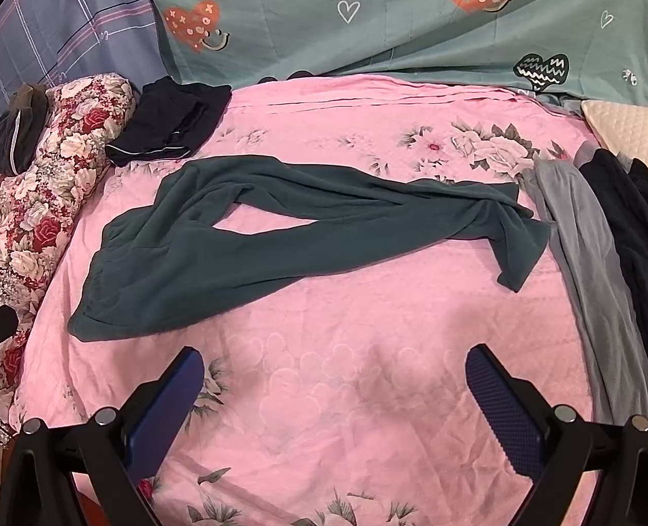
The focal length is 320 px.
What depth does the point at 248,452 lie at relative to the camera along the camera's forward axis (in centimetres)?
24.8

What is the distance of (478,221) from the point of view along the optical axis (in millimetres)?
342

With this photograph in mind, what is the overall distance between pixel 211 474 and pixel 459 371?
0.843 ft

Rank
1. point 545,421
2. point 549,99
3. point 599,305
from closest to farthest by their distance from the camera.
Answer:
1. point 545,421
2. point 599,305
3. point 549,99

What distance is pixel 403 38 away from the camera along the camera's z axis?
1.540 feet

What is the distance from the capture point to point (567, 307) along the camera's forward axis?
0.279 metres

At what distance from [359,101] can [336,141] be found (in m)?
0.125

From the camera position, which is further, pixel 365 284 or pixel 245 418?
pixel 365 284

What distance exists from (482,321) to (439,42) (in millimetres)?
528

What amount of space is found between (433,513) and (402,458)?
6.1 cm

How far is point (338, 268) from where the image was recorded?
1.159 ft

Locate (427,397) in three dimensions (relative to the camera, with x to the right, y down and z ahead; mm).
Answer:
(94, 124, 259)

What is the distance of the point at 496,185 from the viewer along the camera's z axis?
37.8 centimetres

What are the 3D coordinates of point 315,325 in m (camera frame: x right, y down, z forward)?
(-0.010, 0.065, 0.323)

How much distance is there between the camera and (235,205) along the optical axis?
0.444m

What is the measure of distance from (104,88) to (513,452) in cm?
85.6

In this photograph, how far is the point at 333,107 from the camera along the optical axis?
1.774ft

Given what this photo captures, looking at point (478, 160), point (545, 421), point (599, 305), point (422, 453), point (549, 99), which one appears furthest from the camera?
point (549, 99)

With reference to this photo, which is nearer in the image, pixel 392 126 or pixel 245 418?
pixel 245 418

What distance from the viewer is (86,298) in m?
0.376

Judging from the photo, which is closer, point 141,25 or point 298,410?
point 298,410

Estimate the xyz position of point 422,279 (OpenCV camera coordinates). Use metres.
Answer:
(0.108, 0.018, 0.334)

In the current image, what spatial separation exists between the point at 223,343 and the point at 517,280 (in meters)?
0.329
